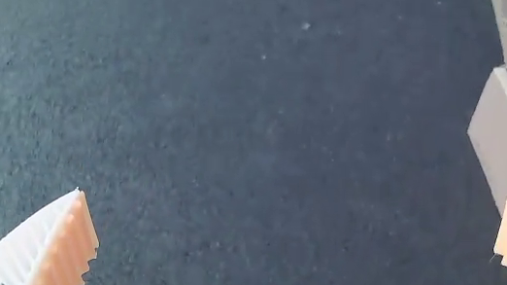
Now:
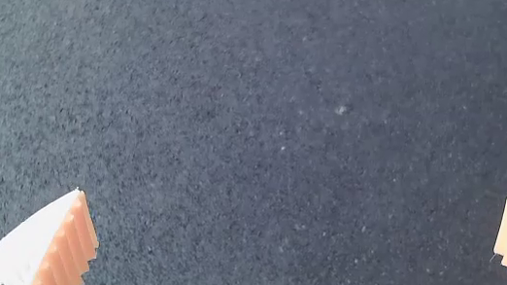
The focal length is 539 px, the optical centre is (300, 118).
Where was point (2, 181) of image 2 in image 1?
[34, 114]
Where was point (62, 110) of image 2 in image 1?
[85, 51]
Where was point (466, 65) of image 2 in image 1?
out of view
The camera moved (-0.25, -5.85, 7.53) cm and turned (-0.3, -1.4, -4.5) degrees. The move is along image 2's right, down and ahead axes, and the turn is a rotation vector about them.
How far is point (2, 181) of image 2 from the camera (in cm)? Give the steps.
Match in image 1: (34, 114)
Lens distortion: too large to triangulate
Depth ≈ 28.1 cm
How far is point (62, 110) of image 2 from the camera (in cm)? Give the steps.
Match in image 1: (85, 51)
Lens distortion: too large to triangulate
Depth ≈ 29.5 cm
